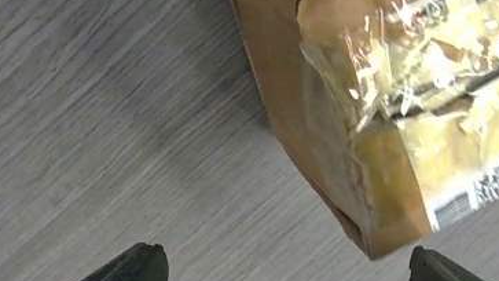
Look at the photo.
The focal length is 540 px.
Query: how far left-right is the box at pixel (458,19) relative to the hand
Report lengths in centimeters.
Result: Right: 3.7 cm
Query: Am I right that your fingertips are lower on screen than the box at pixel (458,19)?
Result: Yes
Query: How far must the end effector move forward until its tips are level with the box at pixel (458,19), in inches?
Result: 0.7 in
